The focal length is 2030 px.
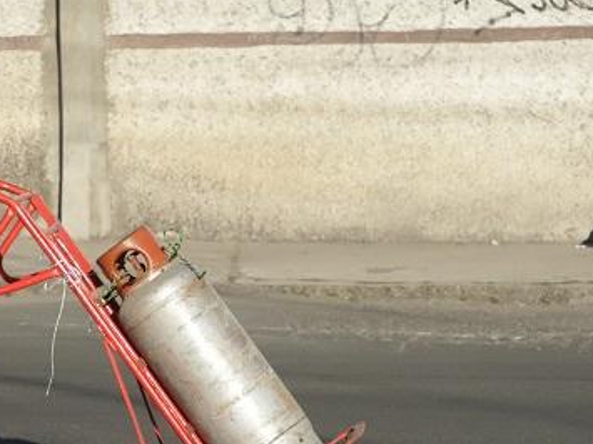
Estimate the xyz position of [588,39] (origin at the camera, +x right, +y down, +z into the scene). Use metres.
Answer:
(2.05, -1.28, 14.20)

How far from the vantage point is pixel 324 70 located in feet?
47.5

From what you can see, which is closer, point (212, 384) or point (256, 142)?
point (212, 384)

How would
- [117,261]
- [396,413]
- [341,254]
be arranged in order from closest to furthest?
[117,261] → [396,413] → [341,254]

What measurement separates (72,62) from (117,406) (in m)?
5.71

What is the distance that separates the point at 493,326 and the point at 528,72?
10.7 feet

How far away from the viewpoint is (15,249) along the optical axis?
1423 cm

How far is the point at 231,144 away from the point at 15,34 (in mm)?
1752

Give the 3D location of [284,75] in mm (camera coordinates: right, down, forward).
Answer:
(-83, -1046, 14539)

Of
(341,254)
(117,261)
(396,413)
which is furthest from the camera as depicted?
(341,254)

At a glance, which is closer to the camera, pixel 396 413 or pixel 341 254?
pixel 396 413

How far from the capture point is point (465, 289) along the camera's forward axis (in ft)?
41.1

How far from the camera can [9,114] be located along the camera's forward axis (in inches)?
581

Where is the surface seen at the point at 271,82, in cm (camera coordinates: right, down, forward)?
(-18, -100, 1455)

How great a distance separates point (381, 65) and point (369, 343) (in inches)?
153

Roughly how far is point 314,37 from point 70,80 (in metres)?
1.77

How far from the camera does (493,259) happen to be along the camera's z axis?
44.6 ft

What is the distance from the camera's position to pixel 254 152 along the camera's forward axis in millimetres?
14576

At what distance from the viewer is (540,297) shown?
40.9ft

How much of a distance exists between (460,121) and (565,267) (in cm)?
172

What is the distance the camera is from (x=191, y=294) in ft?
21.9

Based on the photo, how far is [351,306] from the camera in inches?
485

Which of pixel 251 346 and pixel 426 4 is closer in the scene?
pixel 251 346
